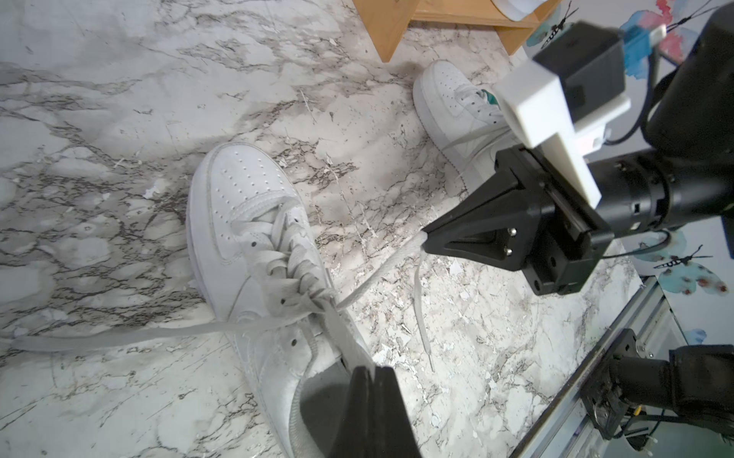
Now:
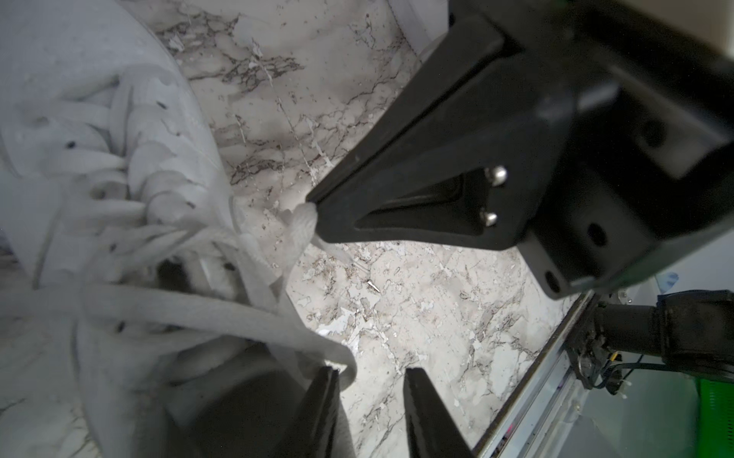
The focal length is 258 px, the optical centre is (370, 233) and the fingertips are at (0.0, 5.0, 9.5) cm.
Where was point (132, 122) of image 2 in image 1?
[288, 234]
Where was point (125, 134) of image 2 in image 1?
[281, 238]
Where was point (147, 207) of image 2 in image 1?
[300, 282]
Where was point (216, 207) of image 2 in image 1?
[324, 277]
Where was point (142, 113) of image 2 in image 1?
[293, 229]
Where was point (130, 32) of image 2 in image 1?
[276, 176]
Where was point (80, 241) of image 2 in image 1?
[259, 295]
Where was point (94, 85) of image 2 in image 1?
[265, 211]
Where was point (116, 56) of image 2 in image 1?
[273, 193]
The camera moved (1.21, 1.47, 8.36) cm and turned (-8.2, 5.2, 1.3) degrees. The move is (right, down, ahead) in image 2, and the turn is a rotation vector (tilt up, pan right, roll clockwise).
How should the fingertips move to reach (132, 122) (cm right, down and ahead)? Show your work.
In image 1: (288, 234)
Lens distortion: small
Corrected for the turn = (288, 234) rotated by (8.2, -5.2, -1.3) degrees = (260, 198)
Parallax in x = 260 - 132 = 128 px
Pixels from centre = 260 - 370 = -110 px
Depth = (focal length * move right - pixels from centre * move ahead) / parallax = (258 * 1.21 - (-110) * 8.36) / 128 = (312.18 - (-919.6)) / 128 = 1231.78 / 128 = 9.6 cm
Right of the camera ≈ -8.9 cm
Down from the camera ≈ -3.9 cm
From the fingertips = (right, down, depth) - fingertips = (-8.9, -3.9, 9.6) - (0.0, 5.0, 9.5) = (-8.9, -8.9, 0.1) cm
Is that point where the fingertips would close? no
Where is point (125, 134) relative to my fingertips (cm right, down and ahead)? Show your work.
In image 1: (281, 238)
Lens distortion: small
Corrected for the turn = (281, 238) rotated by (8.2, -5.2, -1.3) degrees = (253, 203)
Parallax in x = 253 - 125 = 128 px
Pixels from centre = 253 - 370 = -117 px
Depth = (focal length * move right - pixels from centre * move ahead) / parallax = (258 * 1.21 - (-117) * 8.36) / 128 = (312.18 - (-978.12)) / 128 = 1290.3 / 128 = 10.1 cm
Right of the camera ≈ -9.6 cm
Down from the camera ≈ -3.7 cm
From the fingertips = (right, down, depth) - fingertips = (-9.6, -3.7, 10.1) - (0.0, 5.0, 9.5) = (-9.6, -8.7, 0.6) cm
Is that point where the fingertips would close? no
